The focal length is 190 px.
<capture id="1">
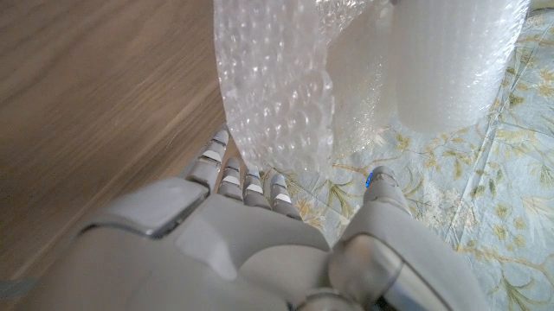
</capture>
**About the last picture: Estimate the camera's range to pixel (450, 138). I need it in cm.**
53.1 centimeters

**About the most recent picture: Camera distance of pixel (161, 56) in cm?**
20.1 centimeters

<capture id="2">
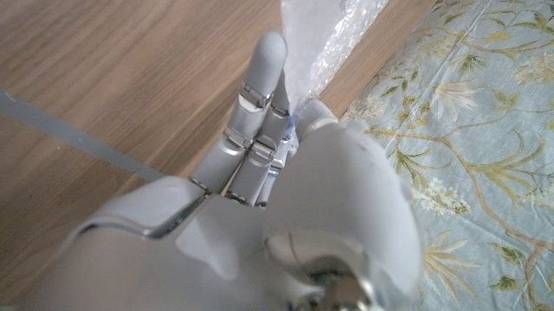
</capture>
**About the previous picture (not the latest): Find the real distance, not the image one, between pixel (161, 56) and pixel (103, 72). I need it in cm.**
5.4 centimeters

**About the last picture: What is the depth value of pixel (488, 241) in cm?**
36.7 centimeters

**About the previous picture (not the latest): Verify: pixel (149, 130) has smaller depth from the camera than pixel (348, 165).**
yep

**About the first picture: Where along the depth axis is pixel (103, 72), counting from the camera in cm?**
16.8 centimeters

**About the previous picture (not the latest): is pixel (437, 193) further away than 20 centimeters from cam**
yep

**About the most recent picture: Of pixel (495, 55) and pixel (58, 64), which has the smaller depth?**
pixel (58, 64)

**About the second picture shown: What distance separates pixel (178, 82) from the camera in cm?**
26.4 centimeters

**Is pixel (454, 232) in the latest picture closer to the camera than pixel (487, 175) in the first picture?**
yep

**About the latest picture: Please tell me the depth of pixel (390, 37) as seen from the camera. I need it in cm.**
59.8 centimeters

